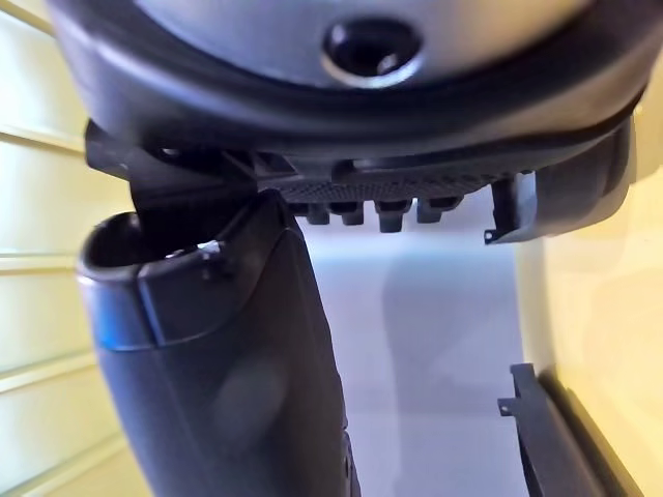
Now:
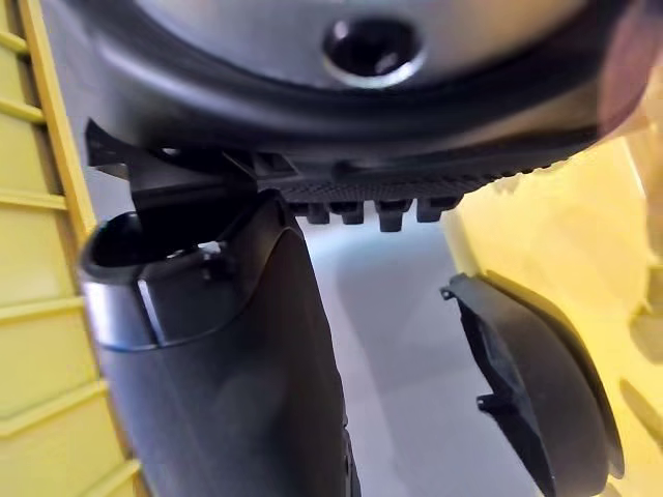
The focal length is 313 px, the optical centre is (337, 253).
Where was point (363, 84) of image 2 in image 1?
moved
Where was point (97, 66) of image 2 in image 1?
on the gripper
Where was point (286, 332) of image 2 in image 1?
on the gripper
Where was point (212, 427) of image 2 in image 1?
moved
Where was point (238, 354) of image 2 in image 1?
on the gripper
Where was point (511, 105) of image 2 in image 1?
on the gripper
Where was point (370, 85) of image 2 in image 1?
moved
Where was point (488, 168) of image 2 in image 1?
on the gripper
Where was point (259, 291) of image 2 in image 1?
on the gripper
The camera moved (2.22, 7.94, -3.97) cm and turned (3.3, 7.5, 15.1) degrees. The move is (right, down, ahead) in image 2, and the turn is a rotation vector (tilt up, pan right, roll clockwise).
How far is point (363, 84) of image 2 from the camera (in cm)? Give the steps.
In image 1: it moved, so can't triangulate
Estimated depth ≈ 5.4 cm
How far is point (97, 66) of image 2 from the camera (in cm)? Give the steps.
In image 1: it moves with the camera, so can't triangulate
Estimated depth ≈ 5.2 cm
